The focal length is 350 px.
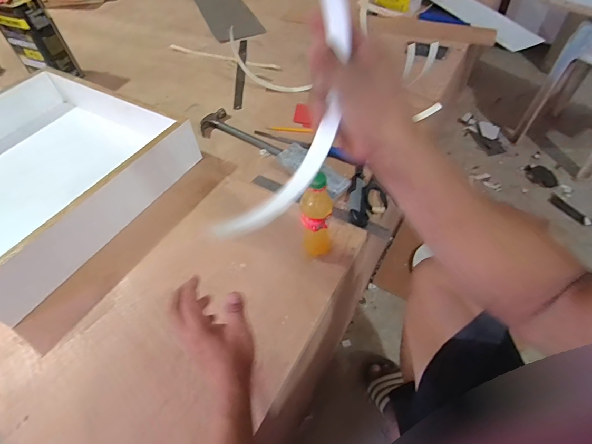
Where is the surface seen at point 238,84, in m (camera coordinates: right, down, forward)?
(-0.168, -0.401, 1.018)

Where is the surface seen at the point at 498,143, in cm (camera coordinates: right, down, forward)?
(77.1, -29.9, 133.2)

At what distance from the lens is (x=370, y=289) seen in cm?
102.6

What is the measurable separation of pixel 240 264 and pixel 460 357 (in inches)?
15.57

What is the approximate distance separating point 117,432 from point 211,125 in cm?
68.7

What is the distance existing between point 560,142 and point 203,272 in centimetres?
135.5

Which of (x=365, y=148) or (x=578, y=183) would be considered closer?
(x=365, y=148)

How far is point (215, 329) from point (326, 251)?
0.296 m

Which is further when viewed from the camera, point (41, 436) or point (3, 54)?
point (3, 54)

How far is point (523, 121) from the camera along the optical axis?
4.214 feet

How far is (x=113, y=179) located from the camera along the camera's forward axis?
672 mm

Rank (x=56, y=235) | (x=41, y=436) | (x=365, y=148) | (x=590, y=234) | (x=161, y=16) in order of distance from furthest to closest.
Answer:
(x=161, y=16) > (x=590, y=234) > (x=56, y=235) > (x=41, y=436) > (x=365, y=148)

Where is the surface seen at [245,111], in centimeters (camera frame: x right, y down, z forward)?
(-13.8, -30.3, 95.0)

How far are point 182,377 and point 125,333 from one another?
0.450 ft

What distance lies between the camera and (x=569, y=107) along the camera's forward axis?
1415 mm

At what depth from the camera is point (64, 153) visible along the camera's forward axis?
2.934ft

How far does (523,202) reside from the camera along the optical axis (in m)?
1.161

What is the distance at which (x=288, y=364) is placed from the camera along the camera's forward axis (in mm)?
546

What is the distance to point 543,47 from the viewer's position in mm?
1556

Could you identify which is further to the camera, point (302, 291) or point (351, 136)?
point (302, 291)

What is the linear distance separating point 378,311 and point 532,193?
0.688m

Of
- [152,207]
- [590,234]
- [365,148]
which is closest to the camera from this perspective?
[365,148]

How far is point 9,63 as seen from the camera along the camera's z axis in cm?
116.2
